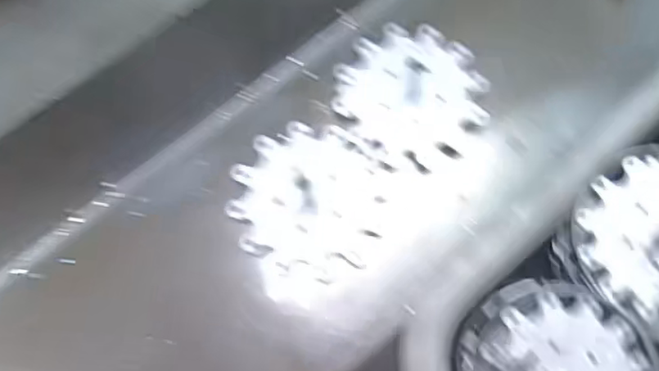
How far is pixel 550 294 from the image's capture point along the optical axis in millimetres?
543

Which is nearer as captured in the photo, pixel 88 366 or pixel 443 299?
pixel 443 299

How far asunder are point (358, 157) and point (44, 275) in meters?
0.32

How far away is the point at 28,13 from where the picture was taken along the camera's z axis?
0.50 meters

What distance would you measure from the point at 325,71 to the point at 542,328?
13.58 inches

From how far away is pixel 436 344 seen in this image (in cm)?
46.7

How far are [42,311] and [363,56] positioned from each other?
39.6 cm

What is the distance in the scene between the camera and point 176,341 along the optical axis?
605 mm

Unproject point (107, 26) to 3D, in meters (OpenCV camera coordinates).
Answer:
(-0.162, -0.119, 0.493)

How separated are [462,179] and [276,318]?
233 millimetres

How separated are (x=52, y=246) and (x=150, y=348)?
0.456 ft

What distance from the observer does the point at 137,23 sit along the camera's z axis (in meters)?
0.49

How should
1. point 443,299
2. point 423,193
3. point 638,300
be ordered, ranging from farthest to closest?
point 423,193 > point 638,300 > point 443,299

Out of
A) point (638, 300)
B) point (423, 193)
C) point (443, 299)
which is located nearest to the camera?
point (443, 299)

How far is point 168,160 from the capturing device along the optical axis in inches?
25.43

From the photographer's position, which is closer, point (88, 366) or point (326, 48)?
point (88, 366)

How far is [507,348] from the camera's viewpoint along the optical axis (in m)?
0.54

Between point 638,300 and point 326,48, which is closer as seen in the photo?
point 638,300

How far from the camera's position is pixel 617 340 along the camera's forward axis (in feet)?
1.73

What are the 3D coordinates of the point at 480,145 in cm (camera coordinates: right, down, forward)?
(16.3, -4.2, 64.3)

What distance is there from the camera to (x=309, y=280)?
0.60 meters

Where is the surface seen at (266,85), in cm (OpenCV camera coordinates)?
(-6.1, -10.4, 66.5)

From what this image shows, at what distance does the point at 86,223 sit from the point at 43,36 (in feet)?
0.69
